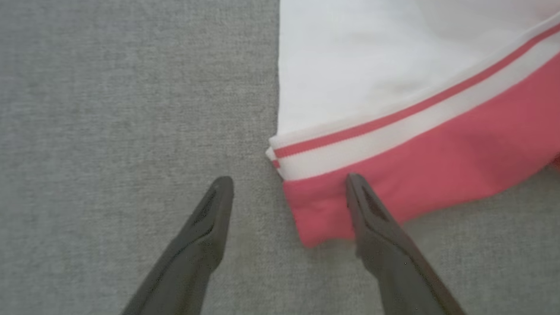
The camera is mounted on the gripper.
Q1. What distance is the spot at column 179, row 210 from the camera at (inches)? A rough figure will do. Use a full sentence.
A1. From where the picture was taken, the spot at column 179, row 210 is about 5 inches away.

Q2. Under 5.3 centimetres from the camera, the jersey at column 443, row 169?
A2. no

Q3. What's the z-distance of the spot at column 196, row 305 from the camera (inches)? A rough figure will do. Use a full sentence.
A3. The spot at column 196, row 305 sits 3 inches from the camera.

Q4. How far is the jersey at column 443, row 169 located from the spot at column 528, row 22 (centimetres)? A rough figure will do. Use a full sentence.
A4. The distance separating the jersey at column 443, row 169 and the spot at column 528, row 22 is roughly 8 centimetres.

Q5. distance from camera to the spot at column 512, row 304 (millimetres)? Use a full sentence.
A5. In this image, the depth of the spot at column 512, row 304 is roughly 125 millimetres.

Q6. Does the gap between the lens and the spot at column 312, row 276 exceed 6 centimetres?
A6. yes

